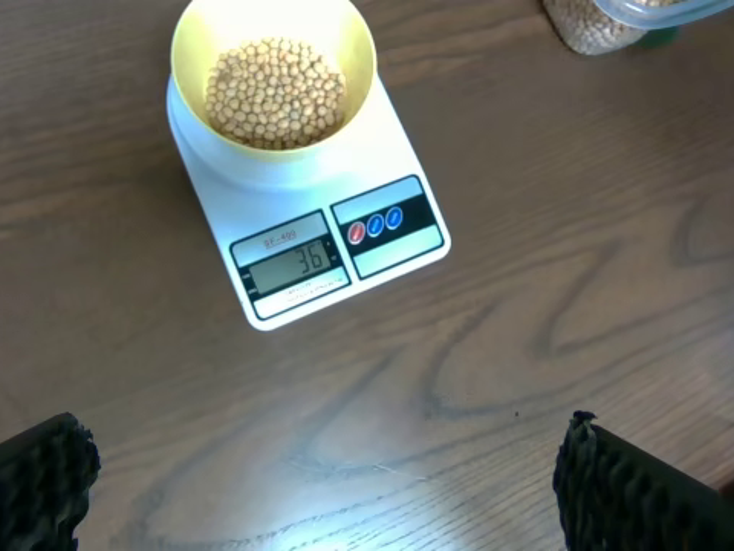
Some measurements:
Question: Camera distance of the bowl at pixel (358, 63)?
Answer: I'd estimate 310 mm.

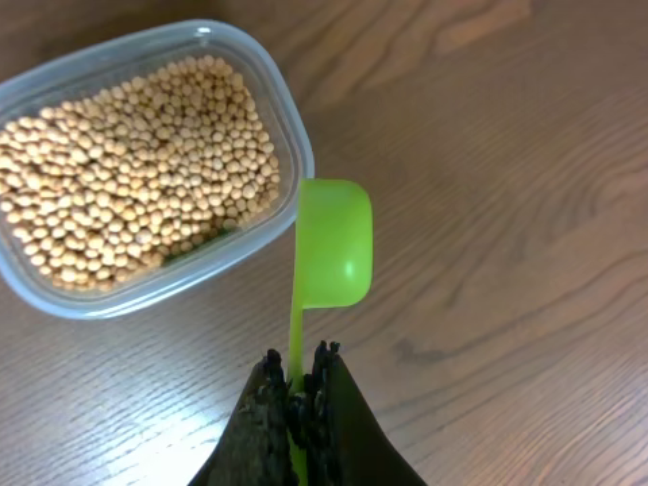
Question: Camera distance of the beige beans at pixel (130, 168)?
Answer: I'd estimate 216 mm.

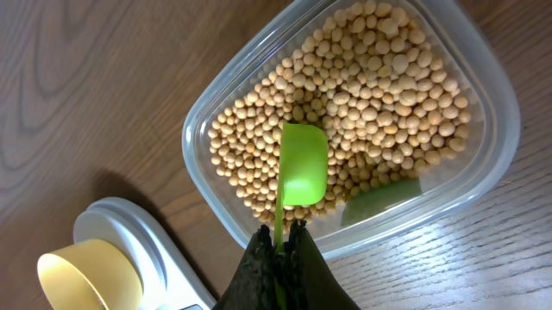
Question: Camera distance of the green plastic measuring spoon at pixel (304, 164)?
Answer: I'd estimate 132 mm.

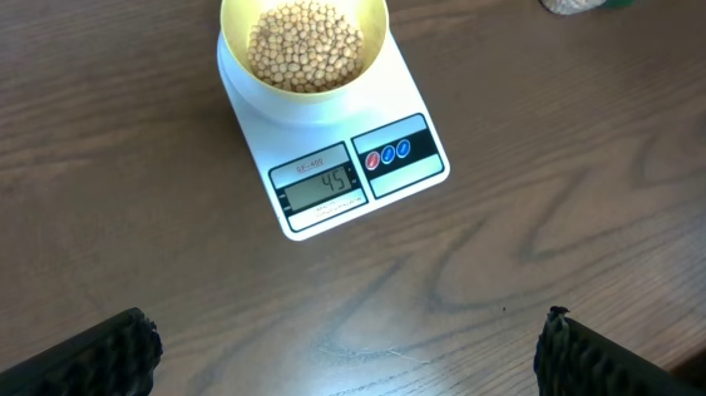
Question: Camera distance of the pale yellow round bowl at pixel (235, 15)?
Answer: I'd estimate 292 mm.

